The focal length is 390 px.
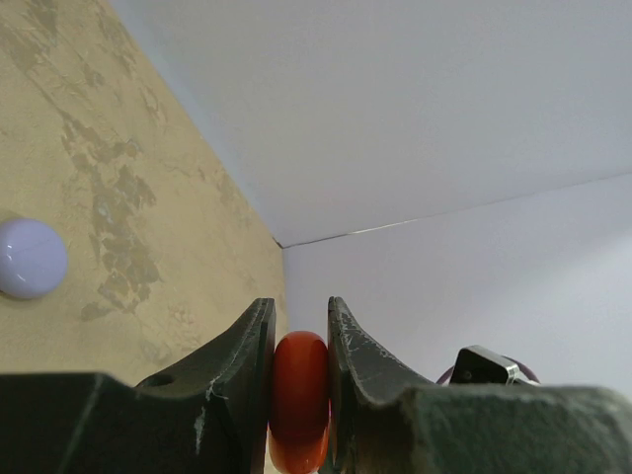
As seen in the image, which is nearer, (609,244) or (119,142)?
(119,142)

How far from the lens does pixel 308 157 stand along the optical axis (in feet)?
2.326

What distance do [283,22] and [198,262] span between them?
0.323 meters

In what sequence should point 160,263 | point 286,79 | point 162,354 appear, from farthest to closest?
1. point 286,79
2. point 160,263
3. point 162,354

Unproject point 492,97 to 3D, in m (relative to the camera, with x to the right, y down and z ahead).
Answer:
(0.287, -0.240, 0.640)

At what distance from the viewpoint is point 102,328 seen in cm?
30.3

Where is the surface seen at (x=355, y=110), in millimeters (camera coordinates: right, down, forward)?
(55, -213, 626)

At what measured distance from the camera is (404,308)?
2.794ft

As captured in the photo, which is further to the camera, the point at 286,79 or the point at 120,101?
the point at 286,79

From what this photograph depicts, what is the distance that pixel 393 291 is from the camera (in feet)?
2.871

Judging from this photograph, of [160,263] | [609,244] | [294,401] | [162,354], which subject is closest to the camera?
[294,401]

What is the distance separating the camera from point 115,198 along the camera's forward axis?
35.2cm

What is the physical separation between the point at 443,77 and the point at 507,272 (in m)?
0.464

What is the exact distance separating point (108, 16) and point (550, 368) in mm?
895

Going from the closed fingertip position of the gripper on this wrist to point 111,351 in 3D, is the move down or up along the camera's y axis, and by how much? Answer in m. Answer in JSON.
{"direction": "down", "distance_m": 0.065}

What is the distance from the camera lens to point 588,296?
0.786 meters

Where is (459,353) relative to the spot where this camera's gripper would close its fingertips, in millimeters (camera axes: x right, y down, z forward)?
(121, 67, 163)

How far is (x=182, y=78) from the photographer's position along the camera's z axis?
1.732 ft

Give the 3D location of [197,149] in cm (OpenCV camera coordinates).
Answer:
(-18.3, -13.5, 56.8)

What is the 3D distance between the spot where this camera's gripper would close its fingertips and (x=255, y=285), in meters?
0.561

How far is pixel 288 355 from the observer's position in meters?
0.131

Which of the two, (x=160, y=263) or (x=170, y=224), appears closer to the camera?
(x=160, y=263)

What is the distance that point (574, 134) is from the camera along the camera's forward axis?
74.9cm

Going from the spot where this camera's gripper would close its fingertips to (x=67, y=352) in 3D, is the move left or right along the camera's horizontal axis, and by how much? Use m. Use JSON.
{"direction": "left", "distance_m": 0.169}

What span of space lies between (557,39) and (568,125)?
0.724 feet

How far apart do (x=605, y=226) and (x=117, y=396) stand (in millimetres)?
1041

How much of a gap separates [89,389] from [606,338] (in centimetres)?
93.7
